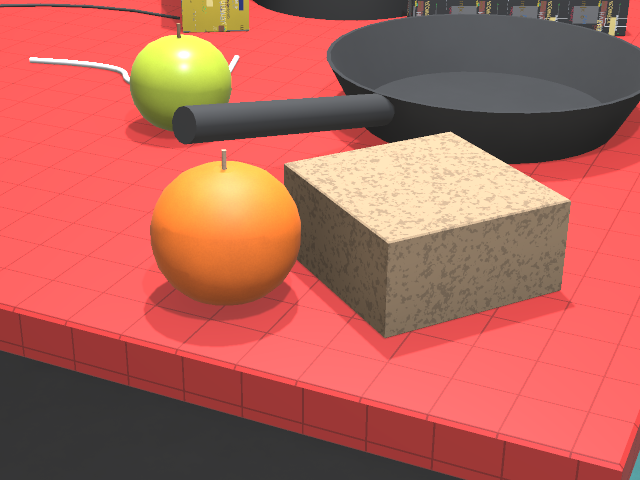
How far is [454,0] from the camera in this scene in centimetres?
105.3

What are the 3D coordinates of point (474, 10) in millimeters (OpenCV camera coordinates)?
(139, -207, 1058)

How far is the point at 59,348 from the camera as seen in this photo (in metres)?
0.61

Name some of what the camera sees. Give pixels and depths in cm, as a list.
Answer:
- pan (455, 78): 94.6 cm

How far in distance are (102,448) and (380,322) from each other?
1.21 metres

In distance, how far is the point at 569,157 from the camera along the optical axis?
806 millimetres

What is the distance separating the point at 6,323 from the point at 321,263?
0.17 metres

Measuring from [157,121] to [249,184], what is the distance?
254 millimetres

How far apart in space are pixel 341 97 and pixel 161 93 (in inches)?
5.15

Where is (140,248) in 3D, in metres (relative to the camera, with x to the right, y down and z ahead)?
(-0.103, 0.005, 0.675)

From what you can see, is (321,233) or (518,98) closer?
(321,233)

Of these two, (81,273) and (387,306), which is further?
(81,273)

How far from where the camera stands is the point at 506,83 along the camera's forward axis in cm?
93.6

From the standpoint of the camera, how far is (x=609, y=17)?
3.495 feet

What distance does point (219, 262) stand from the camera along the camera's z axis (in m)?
0.57

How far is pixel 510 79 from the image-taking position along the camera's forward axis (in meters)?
0.95

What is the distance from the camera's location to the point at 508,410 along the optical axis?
531 millimetres

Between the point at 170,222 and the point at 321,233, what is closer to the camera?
the point at 170,222
